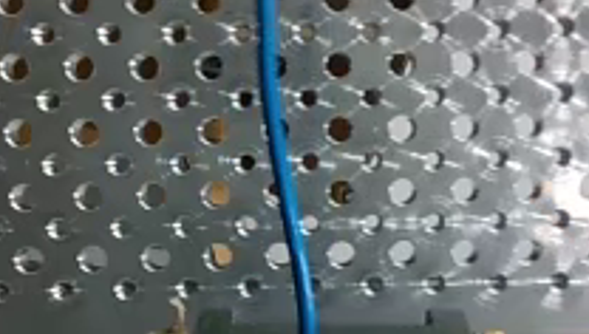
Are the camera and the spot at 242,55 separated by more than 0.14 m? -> Yes
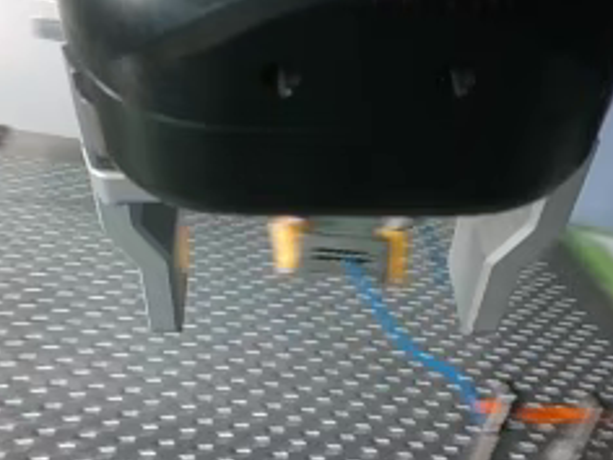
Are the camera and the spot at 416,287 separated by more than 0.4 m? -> Yes
